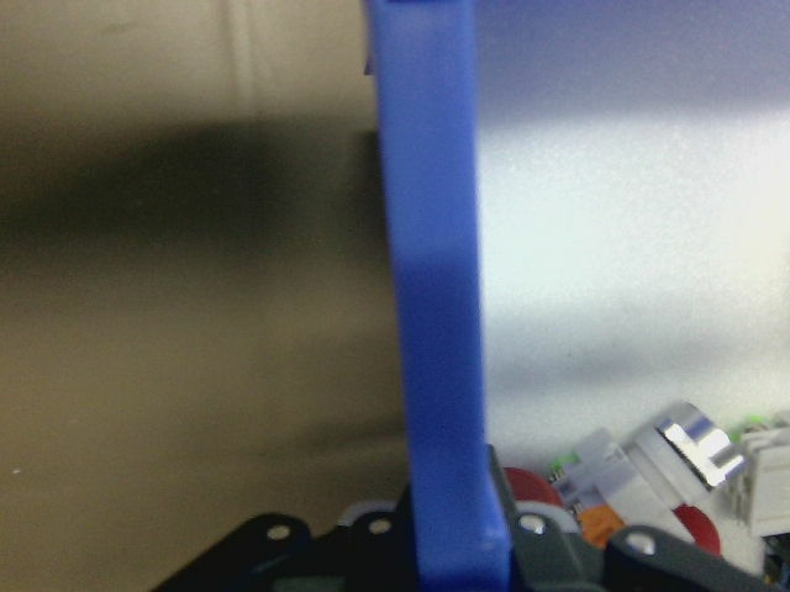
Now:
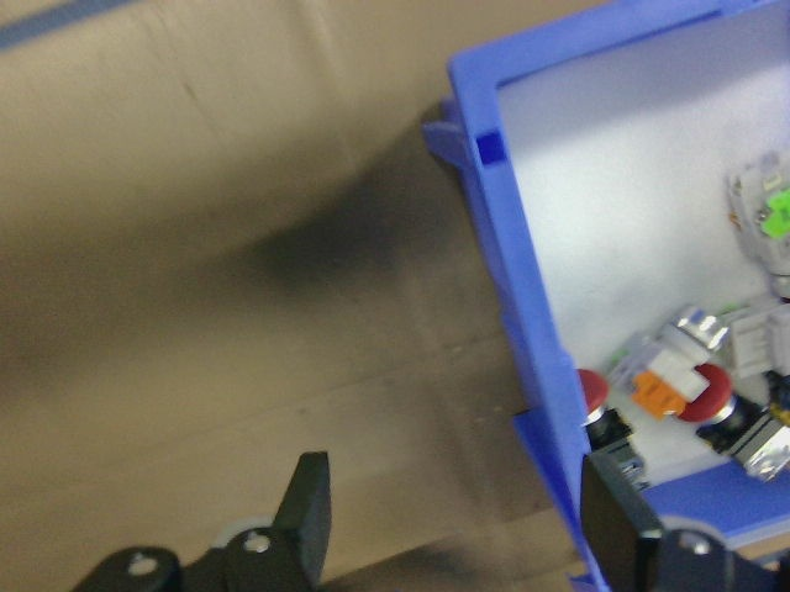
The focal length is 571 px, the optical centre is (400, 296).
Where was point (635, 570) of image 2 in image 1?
on the gripper
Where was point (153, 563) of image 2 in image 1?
on the gripper
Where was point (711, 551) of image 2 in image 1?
on the gripper
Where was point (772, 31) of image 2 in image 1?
out of view
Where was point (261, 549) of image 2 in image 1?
on the gripper
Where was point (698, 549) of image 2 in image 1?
on the gripper
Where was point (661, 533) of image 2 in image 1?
on the gripper
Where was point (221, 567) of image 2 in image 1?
on the gripper
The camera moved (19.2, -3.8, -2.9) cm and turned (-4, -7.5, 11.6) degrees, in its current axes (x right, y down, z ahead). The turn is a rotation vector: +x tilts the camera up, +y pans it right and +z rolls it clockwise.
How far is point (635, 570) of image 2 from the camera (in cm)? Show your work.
In image 1: it moves with the camera, so can't triangulate
Estimated depth ≈ 11.1 cm
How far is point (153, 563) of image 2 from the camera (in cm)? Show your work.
In image 1: it moves with the camera, so can't triangulate
Estimated depth ≈ 10.0 cm
